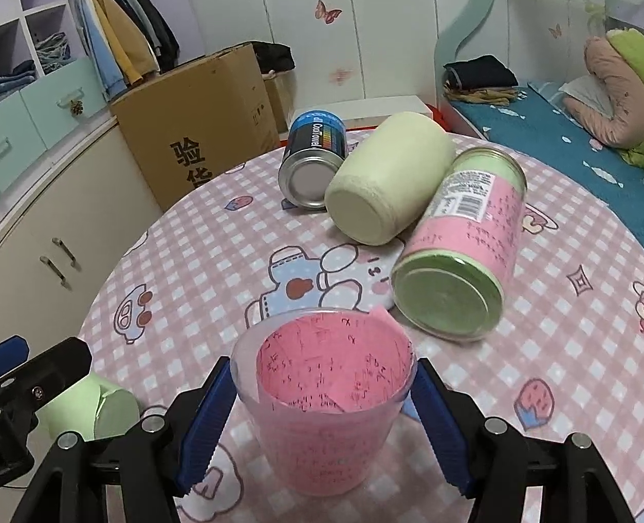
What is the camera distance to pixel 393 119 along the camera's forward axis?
0.812 ft

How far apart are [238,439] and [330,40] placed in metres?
1.600

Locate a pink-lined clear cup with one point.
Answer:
[326, 411]

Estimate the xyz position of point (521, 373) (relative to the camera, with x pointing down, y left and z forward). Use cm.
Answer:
(6.5, -11.9, 15.3)

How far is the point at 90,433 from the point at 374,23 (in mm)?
1662

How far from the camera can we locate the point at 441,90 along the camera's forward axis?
1327mm

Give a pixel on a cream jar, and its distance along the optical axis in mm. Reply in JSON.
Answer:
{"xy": [388, 185], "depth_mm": 207}

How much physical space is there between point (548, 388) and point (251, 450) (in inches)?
7.04

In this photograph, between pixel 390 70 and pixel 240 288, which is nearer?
pixel 240 288

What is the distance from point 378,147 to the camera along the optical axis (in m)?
0.225

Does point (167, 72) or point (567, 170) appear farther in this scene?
point (167, 72)

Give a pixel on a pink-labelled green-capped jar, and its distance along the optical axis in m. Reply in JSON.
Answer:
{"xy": [465, 251], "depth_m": 0.142}

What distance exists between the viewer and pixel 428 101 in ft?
4.768

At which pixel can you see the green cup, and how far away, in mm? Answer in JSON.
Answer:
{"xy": [90, 406], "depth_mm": 131}

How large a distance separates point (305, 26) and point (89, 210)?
47.95 inches

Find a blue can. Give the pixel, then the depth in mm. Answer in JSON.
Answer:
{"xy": [313, 164], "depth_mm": 260}

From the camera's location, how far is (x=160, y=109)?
812mm

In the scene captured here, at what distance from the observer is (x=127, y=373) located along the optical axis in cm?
20.5

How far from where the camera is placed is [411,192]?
8.43 inches

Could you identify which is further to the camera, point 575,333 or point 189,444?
point 575,333

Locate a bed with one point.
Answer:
(595, 152)

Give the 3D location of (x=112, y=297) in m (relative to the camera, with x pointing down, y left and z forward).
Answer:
(0.034, 0.216, 0.274)

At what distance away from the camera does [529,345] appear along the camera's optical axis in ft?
0.539
